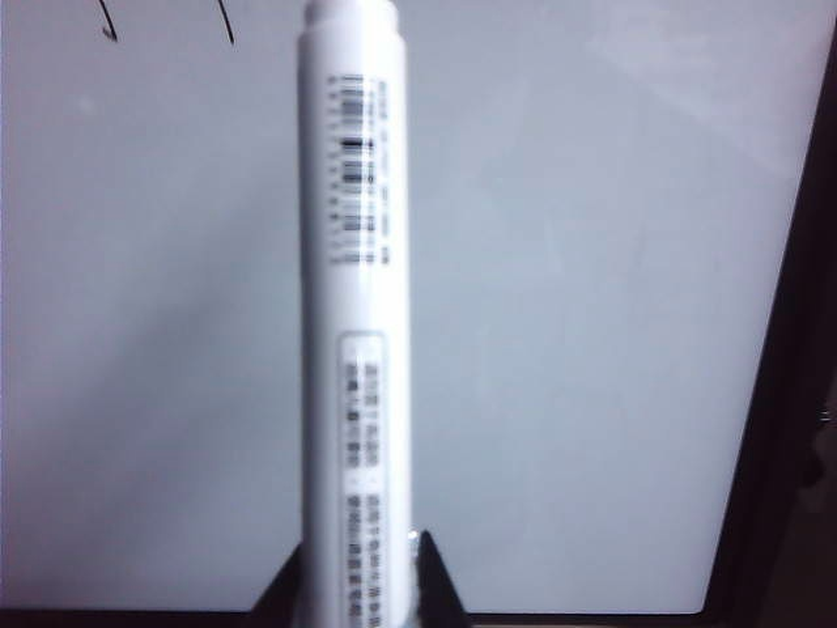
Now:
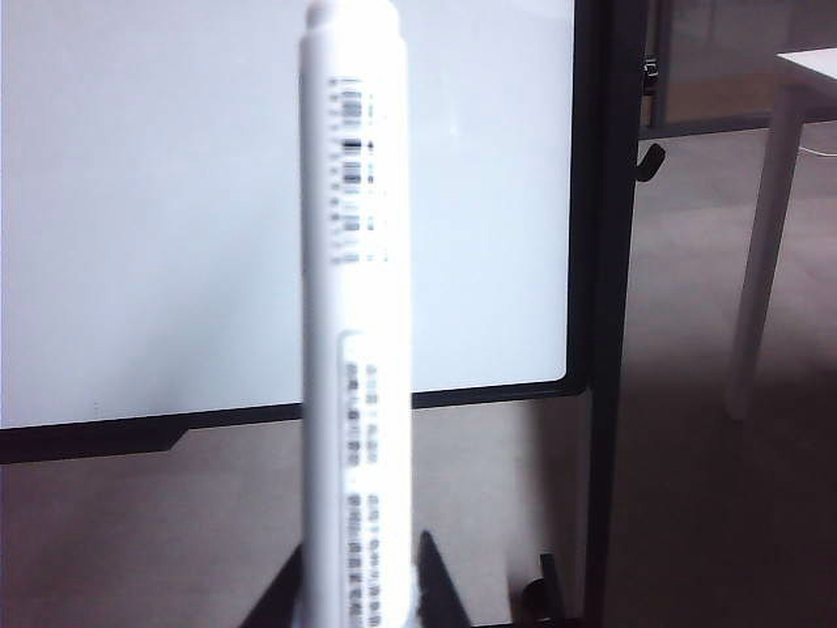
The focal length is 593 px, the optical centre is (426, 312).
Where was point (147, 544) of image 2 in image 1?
hidden
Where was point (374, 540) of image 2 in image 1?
moved
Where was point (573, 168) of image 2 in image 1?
[740, 475]
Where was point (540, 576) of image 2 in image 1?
out of view
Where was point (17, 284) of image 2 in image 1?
[227, 521]
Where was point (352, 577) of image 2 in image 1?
moved
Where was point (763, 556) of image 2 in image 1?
out of view
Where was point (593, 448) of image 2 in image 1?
out of view
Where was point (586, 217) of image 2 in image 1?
[746, 510]
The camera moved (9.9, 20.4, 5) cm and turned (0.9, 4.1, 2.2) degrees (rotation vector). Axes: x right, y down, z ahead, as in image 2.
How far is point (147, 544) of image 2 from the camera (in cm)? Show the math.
Same point in image 1: hidden, so can't triangulate
Depth by eye ~ 127.8 cm
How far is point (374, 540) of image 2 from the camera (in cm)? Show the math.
Same point in image 1: it moved, so can't triangulate
Depth by eye ~ 7.6 cm
